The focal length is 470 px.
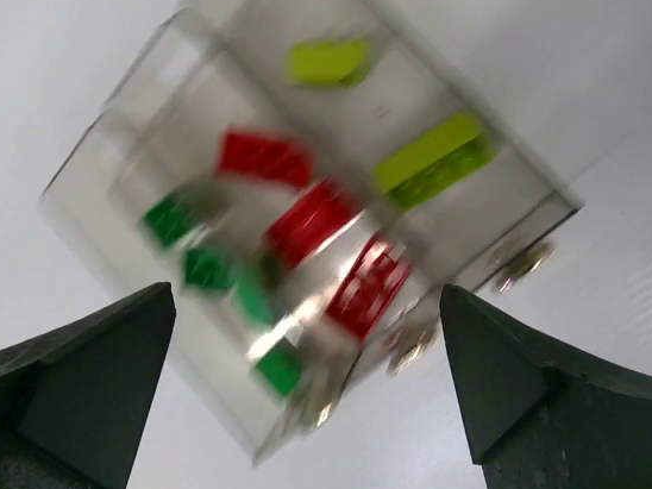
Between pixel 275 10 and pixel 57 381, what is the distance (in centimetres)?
28.7

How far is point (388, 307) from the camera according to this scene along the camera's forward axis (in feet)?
0.971

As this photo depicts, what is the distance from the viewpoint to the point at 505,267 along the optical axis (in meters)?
0.250

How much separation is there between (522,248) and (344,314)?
115 millimetres

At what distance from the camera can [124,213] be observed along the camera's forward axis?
1.208 ft

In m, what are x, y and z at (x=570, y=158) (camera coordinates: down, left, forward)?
(-0.050, -0.144, 0.272)

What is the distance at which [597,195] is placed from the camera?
0.271 meters

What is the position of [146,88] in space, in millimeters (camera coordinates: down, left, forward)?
(-115, 132, 339)

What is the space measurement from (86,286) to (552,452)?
0.396 metres

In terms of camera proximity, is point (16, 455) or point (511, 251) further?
point (511, 251)

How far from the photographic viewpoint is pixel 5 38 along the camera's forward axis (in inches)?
14.76

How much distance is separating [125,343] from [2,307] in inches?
15.64

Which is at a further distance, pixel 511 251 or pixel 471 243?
pixel 471 243

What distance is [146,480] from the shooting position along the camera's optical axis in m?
0.407

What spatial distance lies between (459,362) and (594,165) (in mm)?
200

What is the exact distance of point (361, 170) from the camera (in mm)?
309

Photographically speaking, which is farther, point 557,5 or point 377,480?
point 377,480

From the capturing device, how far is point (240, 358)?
0.359 m

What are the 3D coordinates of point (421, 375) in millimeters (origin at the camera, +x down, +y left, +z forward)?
(89, -65, 320)

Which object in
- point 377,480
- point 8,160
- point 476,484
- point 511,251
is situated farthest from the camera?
point 8,160

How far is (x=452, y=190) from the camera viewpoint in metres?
0.294

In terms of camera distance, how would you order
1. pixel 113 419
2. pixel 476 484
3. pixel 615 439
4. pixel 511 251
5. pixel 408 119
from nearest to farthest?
pixel 615 439
pixel 113 419
pixel 511 251
pixel 408 119
pixel 476 484

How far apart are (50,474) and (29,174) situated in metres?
0.380
